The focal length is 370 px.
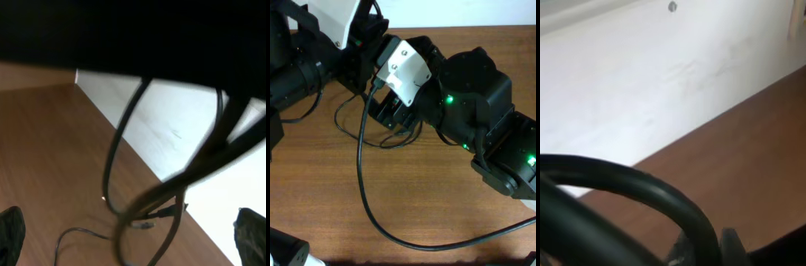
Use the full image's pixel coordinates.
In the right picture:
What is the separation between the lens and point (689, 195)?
0.749m

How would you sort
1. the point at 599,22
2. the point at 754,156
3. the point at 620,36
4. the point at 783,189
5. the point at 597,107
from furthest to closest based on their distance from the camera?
the point at 754,156
the point at 783,189
the point at 597,107
the point at 620,36
the point at 599,22

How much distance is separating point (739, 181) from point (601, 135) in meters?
0.297

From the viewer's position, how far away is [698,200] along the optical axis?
74.1cm

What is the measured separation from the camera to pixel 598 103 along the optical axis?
64.6cm

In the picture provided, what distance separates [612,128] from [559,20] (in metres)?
0.239

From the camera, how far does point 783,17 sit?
2.681ft

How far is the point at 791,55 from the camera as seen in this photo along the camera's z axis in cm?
94.3

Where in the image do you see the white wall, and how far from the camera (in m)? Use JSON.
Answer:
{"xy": [637, 83], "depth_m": 0.673}

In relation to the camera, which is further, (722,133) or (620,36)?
(722,133)

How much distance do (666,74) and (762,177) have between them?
29.8 centimetres

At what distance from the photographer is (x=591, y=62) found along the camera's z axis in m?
0.585

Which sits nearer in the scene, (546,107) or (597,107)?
(546,107)

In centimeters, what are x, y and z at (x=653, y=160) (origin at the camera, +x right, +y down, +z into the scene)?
(-4.0, 6.1, 81.8)

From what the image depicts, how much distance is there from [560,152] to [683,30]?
0.305 meters

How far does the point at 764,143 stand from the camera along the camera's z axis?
83.4cm

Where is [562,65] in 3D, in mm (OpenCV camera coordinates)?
(-162, -101, 560)

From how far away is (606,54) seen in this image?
593 millimetres
